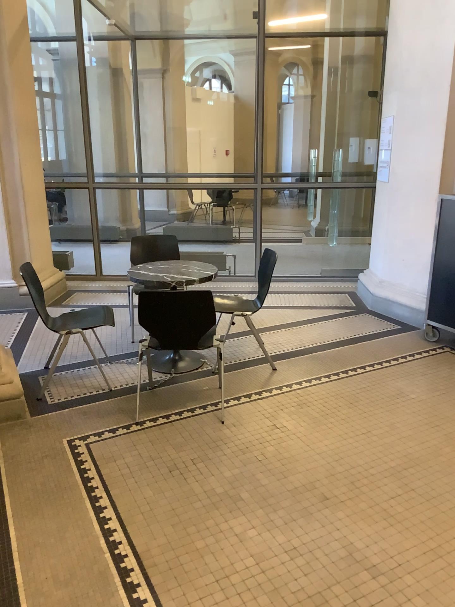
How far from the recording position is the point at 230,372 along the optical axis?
361 centimetres

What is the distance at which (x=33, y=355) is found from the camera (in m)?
3.84

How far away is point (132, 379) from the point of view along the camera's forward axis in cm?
349

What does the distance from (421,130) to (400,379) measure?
2191 millimetres

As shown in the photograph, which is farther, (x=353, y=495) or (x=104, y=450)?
(x=104, y=450)

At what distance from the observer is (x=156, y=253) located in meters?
4.43

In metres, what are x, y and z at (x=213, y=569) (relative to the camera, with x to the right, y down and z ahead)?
(-0.05, 1.04, 1.92)

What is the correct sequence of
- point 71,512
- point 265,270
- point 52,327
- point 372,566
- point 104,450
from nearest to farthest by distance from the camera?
point 372,566 → point 71,512 → point 104,450 → point 52,327 → point 265,270

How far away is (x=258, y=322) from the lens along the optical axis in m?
4.60

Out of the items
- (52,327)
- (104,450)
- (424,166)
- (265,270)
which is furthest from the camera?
(424,166)

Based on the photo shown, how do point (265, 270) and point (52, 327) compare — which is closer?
point (52, 327)

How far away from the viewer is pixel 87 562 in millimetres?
1953

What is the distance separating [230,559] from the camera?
196 cm

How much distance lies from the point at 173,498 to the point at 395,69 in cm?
388

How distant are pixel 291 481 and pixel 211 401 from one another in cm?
92

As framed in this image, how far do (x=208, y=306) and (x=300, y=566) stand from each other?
1394 mm

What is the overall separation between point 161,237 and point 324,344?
1718 mm

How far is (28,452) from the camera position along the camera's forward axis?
2.64 m

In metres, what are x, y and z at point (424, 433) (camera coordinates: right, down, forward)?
(1.10, 0.76, 2.79)

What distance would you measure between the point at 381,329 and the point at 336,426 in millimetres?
1754

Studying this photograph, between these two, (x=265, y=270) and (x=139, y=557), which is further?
(x=265, y=270)

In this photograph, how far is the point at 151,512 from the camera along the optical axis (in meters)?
2.21

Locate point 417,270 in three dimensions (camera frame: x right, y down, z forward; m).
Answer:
(1.73, -0.24, 4.57)
